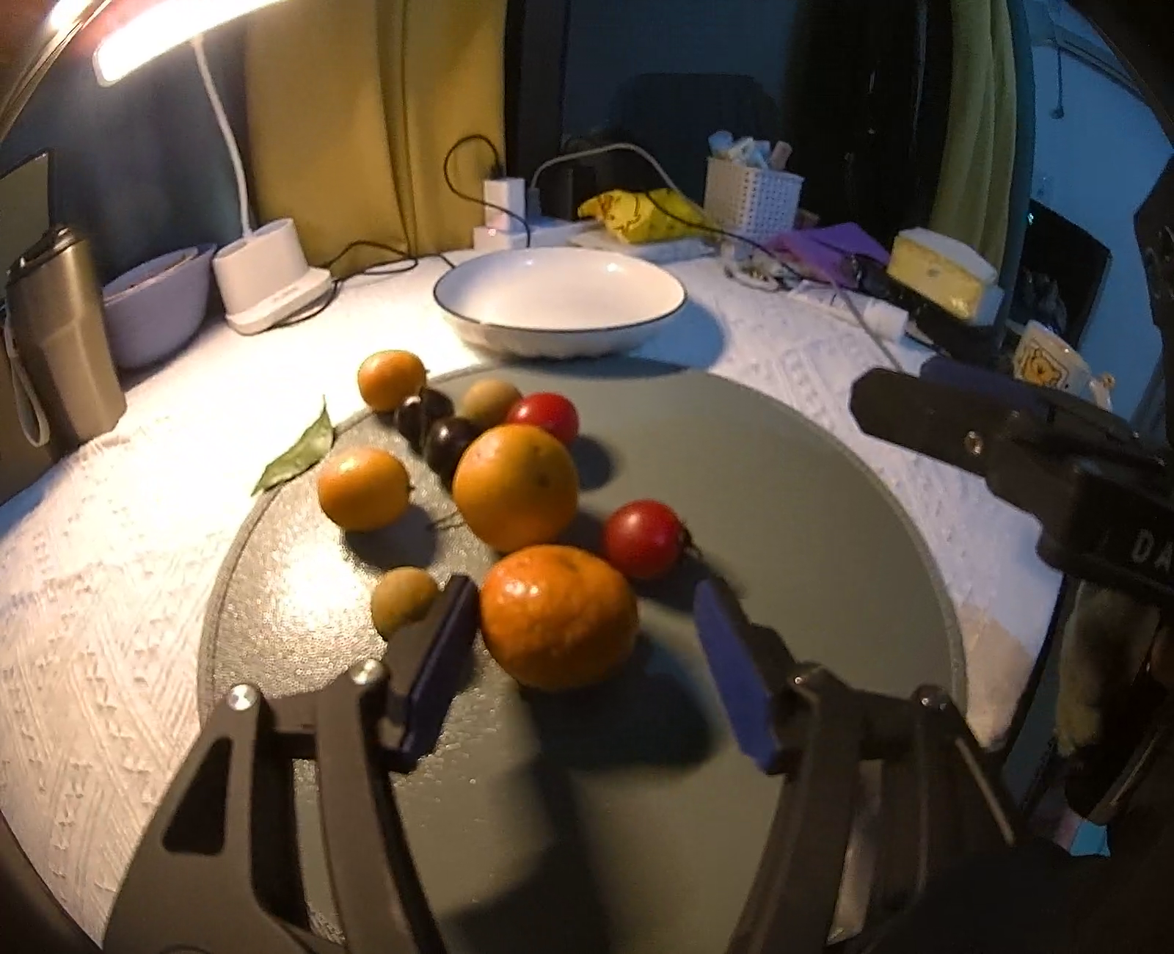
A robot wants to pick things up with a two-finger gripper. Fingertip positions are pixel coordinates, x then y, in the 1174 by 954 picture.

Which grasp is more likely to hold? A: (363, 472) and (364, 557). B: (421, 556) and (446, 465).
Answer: A

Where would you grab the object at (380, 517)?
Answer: [[296, 540], [451, 484]]

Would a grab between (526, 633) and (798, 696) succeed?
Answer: No

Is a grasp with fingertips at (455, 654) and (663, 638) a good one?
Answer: Yes

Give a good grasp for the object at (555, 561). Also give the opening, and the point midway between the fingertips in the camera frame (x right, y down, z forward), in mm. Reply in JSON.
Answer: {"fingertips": [[454, 635], [665, 643]], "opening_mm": 63, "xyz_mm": [-7, 49, 126]}

